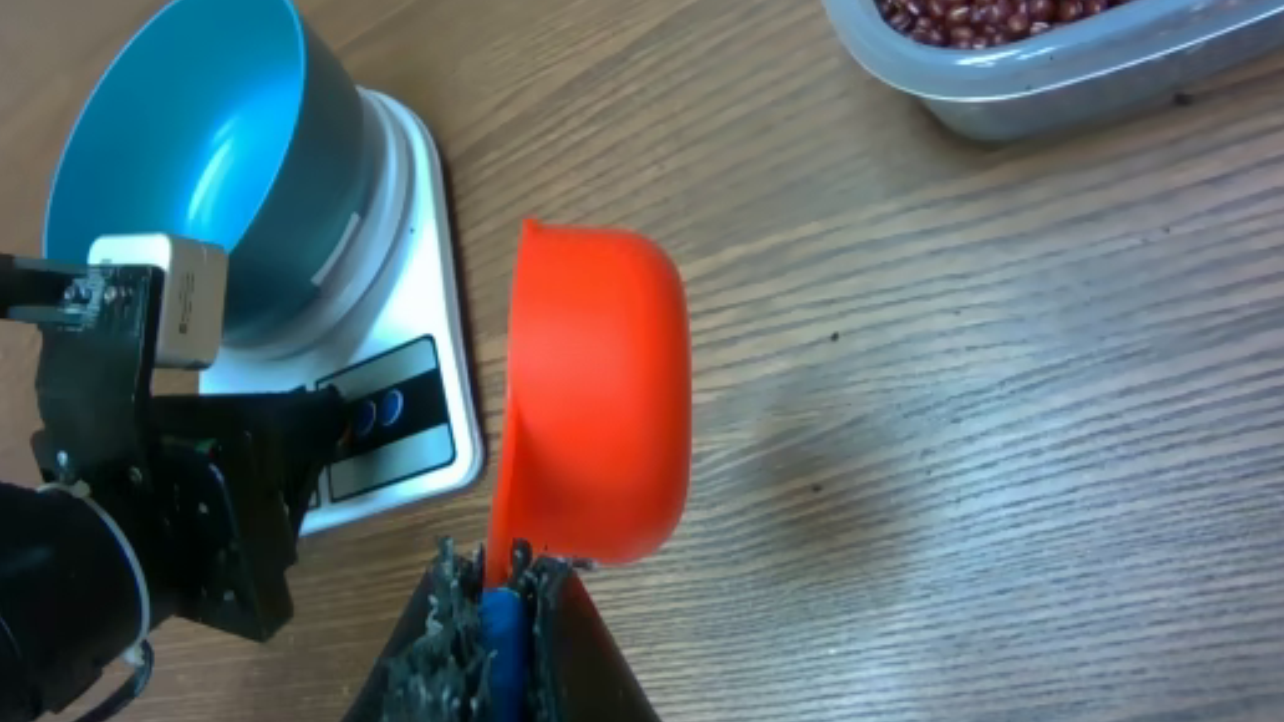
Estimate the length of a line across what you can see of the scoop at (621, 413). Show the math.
True size ~ 2.4 cm
Edges: (509, 402), (687, 420)
Apparent size = sqrt((687 - 509)**2 + (420 - 402)**2) = 179 px
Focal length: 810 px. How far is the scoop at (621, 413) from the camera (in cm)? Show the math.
Distance from the camera = focal length * true size / apparent size = 810 * 2.4 / 179 = 10.9 cm
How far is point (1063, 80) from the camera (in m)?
0.203
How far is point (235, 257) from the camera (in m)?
0.296
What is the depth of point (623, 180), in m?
0.341
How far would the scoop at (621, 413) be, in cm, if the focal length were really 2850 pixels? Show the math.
Distance from the camera = focal length * true size / apparent size = 2850 * 2.4 / 179 = 38.2 cm
